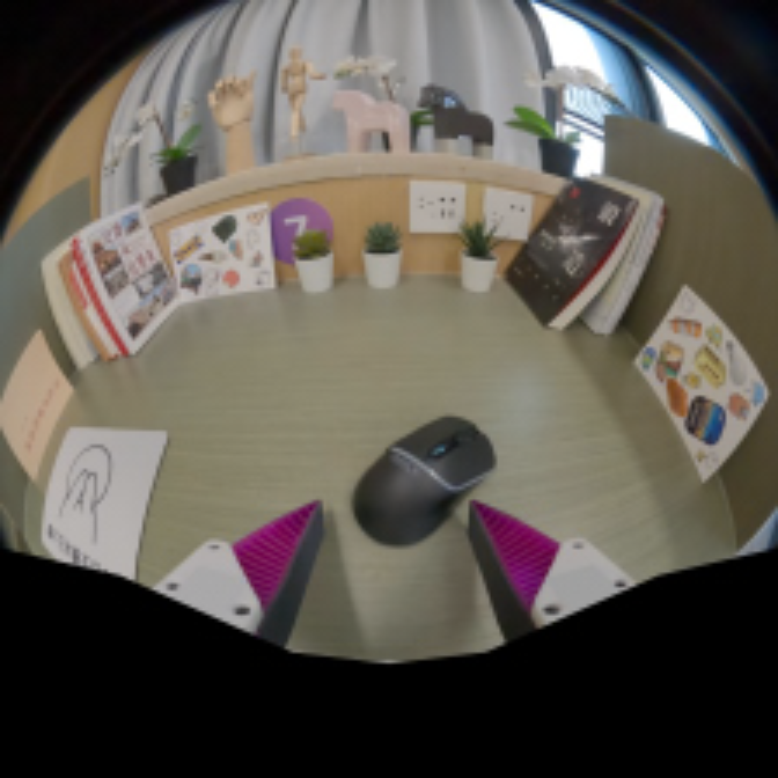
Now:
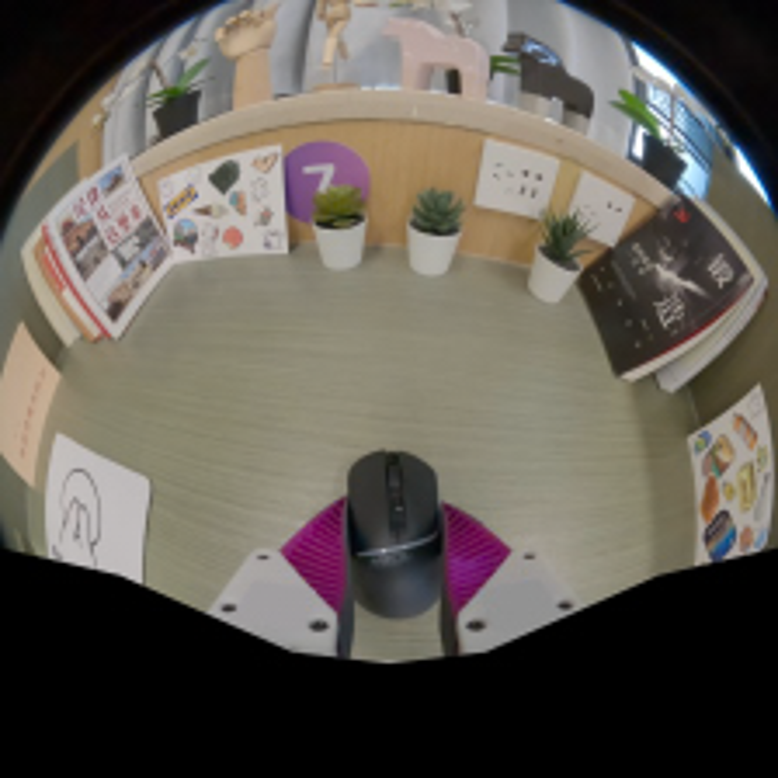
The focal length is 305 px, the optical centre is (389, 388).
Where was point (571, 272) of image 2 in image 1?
[490, 262]
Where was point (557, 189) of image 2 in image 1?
[468, 205]
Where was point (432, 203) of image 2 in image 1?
[377, 233]
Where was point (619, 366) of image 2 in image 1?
[545, 319]
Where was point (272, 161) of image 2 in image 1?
[261, 215]
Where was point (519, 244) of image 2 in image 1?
[449, 256]
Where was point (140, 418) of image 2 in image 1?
[160, 397]
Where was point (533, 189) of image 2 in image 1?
[450, 210]
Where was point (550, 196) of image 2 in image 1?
[464, 212]
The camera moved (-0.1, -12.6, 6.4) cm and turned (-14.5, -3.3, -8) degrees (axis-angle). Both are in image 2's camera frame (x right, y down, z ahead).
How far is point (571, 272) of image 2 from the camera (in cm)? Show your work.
Same point in image 1: (490, 262)
Lens distortion: too large to triangulate
Depth by eye ≈ 26.9 cm
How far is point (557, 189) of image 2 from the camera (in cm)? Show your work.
Same point in image 1: (468, 205)
Lens distortion: too large to triangulate
Depth by eye ≈ 24.4 cm
